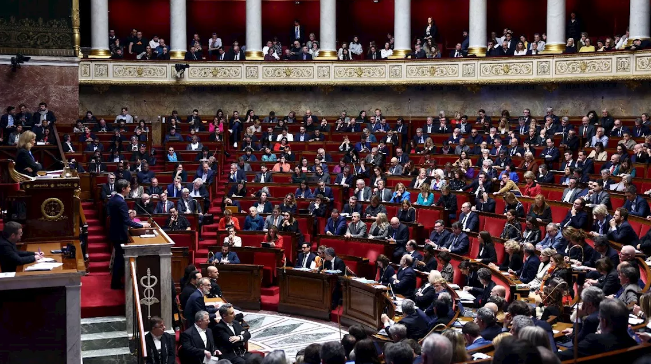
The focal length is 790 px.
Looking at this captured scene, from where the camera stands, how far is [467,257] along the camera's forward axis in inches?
447

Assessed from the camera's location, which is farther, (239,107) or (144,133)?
(239,107)

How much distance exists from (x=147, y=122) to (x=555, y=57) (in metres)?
10.6

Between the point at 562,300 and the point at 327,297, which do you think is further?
the point at 327,297

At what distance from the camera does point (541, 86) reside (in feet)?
64.3

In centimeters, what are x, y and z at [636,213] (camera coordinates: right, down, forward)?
(439, 44, 1112)

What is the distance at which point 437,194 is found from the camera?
14371mm

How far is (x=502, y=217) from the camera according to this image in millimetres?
12314

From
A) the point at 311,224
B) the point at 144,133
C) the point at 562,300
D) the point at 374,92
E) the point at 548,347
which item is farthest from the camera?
the point at 374,92

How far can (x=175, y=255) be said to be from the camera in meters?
12.0

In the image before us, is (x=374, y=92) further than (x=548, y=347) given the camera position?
Yes

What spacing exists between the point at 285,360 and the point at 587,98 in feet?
54.8

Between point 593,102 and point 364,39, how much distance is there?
319 inches

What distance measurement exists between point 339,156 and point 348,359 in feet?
36.8

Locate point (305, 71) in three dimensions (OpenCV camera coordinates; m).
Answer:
(-0.52, -2.94, 21.16)

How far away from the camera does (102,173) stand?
15.1m

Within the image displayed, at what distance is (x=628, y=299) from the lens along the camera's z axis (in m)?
7.02

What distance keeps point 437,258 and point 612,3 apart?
1397 centimetres

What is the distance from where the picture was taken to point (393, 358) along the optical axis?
16.4ft

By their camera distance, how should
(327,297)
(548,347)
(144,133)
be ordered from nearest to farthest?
(548,347)
(327,297)
(144,133)

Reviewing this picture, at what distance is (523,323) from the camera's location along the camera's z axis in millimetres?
5664

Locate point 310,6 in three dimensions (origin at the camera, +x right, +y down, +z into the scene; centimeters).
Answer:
(-48, -546, 2459)

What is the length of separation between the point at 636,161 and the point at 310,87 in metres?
10.2
